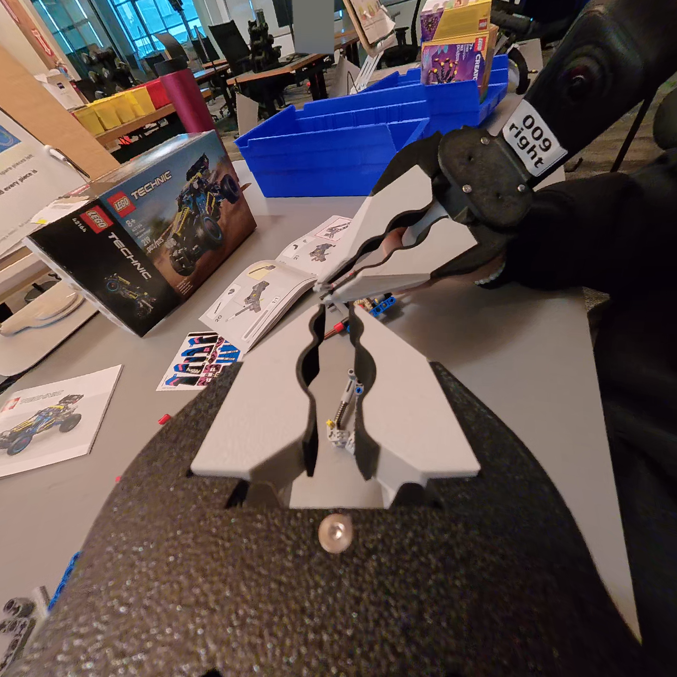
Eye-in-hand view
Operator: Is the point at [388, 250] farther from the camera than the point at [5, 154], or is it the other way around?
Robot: the point at [5, 154]
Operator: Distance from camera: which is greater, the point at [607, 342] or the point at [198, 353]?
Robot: the point at [198, 353]
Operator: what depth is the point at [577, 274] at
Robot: approximately 260 mm
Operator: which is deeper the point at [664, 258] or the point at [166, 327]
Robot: the point at [166, 327]
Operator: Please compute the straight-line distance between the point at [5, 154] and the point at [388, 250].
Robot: approximately 443 mm
